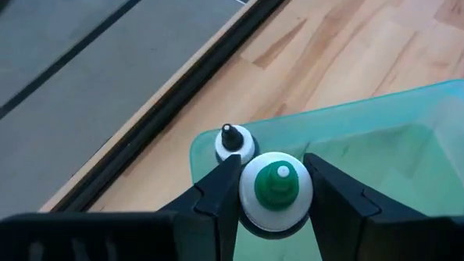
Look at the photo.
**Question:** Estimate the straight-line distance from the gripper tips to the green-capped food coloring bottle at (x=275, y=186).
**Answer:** 28 millimeters.

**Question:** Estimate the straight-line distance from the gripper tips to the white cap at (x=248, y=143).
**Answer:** 69 millimeters.

